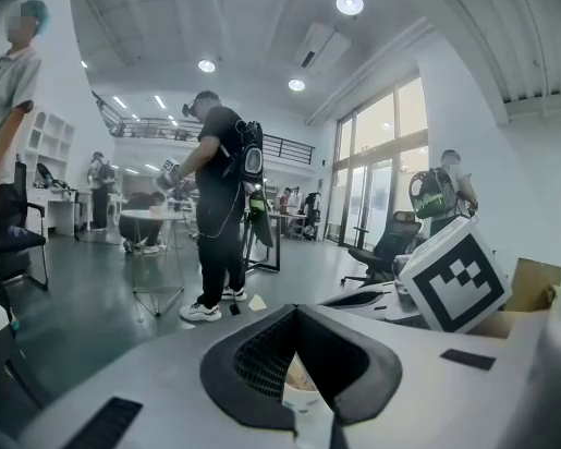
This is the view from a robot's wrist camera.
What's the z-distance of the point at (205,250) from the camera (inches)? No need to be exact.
approx. 36 inches
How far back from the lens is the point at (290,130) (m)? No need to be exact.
approx. 5.88 meters
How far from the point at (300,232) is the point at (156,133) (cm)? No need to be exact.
approx. 626 centimeters
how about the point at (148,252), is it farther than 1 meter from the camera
yes
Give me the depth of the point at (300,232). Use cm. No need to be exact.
approx. 515 centimeters
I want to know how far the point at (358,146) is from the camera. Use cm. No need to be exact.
approx. 415 centimeters
